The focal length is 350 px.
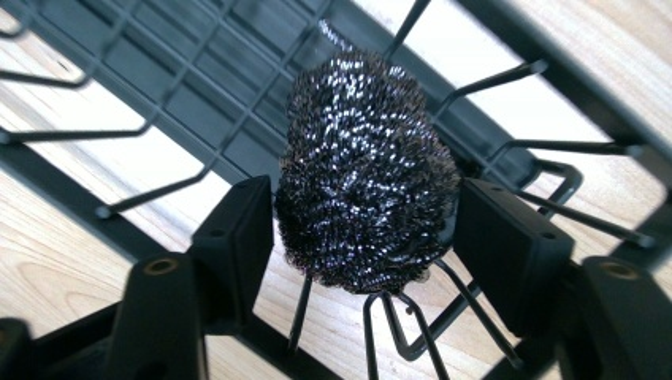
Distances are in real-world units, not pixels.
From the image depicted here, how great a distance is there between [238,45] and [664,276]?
24.0 cm

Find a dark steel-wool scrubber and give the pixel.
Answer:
(365,170)

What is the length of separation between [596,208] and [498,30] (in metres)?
0.151

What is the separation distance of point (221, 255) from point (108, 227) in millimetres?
33

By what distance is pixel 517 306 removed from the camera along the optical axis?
7.2 cm

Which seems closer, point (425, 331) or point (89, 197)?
point (89, 197)

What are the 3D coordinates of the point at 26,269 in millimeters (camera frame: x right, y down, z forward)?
(-171, 45, 190)

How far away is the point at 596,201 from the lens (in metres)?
0.174

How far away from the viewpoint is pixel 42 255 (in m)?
0.188

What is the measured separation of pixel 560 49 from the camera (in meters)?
0.065

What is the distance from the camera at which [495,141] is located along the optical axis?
13.1 centimetres

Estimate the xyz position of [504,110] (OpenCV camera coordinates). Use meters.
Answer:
(0.083, -0.039, 0.168)

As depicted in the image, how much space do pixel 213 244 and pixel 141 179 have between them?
0.137 m

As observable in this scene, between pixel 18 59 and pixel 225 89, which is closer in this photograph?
pixel 225 89

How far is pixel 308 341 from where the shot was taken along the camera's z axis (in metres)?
0.193

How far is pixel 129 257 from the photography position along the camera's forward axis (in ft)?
0.254

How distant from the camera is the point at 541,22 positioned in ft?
0.524

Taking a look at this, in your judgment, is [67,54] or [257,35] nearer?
[257,35]
